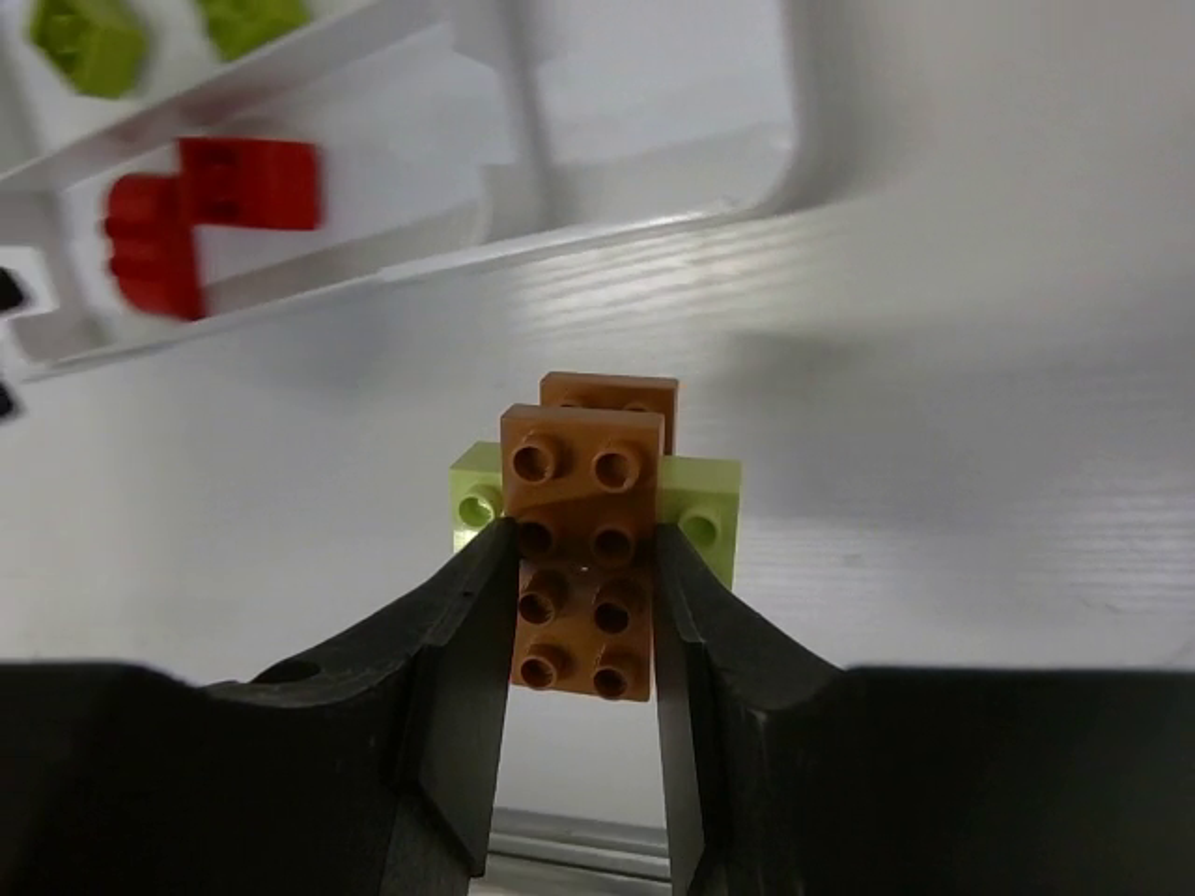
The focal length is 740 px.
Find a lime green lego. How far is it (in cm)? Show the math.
Location: (94, 38)
Edge pixels: (40, 49), (146, 49)
Apparent size = 146 - 40 = 106 px
Real size ≈ 4.1 cm
Depth = focal length · real size / apparent size = 740 · 4.1 / 106 = 28.6 cm
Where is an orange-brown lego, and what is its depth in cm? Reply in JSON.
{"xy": [579, 465], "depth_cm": 14.2}
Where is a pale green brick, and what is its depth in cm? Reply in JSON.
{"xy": [475, 476], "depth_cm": 15.9}
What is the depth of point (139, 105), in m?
0.30
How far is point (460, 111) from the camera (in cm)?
24.5
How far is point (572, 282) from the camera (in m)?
0.25
